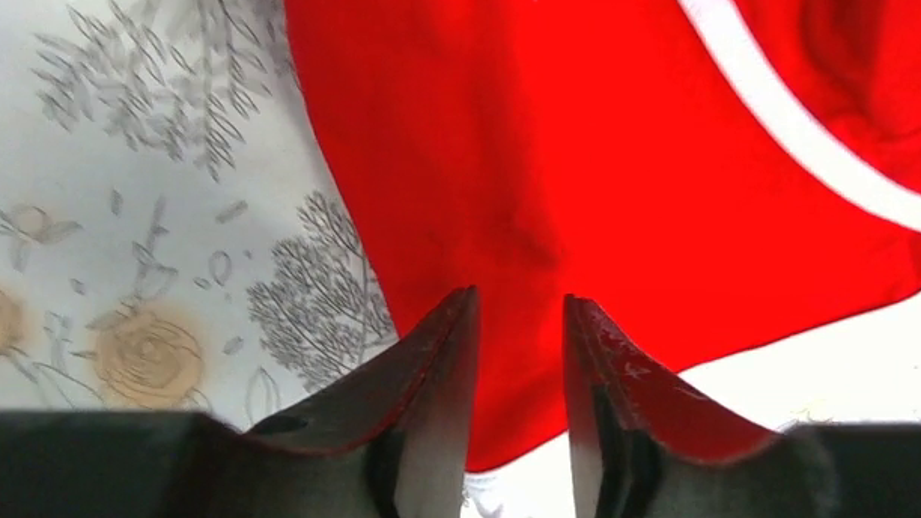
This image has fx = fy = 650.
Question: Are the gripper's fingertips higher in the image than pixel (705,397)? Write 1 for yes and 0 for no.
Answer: 1

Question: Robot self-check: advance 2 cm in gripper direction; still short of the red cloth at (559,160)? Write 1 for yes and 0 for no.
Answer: 1

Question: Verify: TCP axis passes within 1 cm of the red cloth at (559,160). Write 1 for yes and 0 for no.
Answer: 0

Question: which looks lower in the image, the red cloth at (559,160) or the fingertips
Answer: the fingertips

